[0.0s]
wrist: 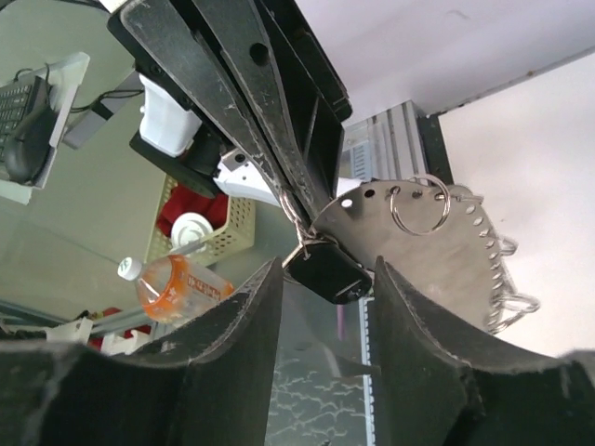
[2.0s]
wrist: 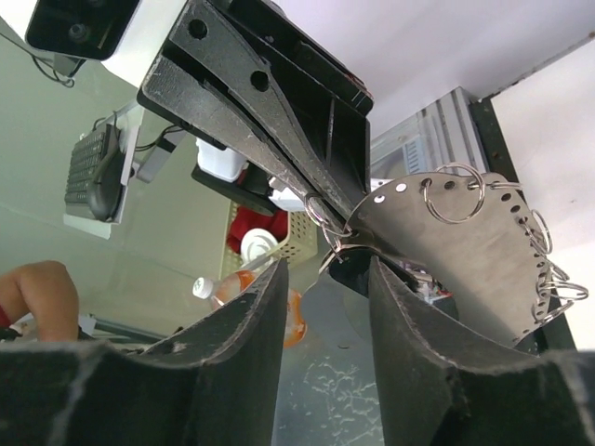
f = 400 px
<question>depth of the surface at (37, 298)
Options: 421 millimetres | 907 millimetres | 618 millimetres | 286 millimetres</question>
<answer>907 millimetres</answer>
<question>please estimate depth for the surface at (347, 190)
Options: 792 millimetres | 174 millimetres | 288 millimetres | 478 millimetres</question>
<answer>174 millimetres</answer>
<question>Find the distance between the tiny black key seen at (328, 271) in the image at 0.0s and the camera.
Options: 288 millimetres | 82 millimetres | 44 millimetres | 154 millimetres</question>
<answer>154 millimetres</answer>
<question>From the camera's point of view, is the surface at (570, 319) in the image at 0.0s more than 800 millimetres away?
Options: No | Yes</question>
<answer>No</answer>
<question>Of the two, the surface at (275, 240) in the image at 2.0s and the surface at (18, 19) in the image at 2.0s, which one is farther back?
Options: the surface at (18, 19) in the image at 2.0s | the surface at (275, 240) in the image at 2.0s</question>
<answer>the surface at (275, 240) in the image at 2.0s</answer>
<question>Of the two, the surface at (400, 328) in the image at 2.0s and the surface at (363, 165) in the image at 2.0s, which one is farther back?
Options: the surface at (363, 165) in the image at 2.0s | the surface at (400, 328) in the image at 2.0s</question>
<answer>the surface at (363, 165) in the image at 2.0s</answer>
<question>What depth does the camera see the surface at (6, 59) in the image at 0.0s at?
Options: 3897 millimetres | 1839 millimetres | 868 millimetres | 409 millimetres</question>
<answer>868 millimetres</answer>
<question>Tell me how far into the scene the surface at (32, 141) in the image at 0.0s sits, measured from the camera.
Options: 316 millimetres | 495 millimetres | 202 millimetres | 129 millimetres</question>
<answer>495 millimetres</answer>
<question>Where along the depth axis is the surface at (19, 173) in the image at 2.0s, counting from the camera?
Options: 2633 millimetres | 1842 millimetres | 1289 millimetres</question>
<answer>1289 millimetres</answer>
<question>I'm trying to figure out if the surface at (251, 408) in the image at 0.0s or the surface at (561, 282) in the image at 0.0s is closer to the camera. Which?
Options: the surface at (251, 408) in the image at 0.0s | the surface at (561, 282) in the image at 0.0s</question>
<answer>the surface at (251, 408) in the image at 0.0s</answer>
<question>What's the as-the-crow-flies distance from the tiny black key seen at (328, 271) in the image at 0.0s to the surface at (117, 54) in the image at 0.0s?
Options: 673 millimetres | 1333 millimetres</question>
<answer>673 millimetres</answer>
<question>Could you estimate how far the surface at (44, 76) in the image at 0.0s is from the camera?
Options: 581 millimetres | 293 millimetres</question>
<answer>581 millimetres</answer>
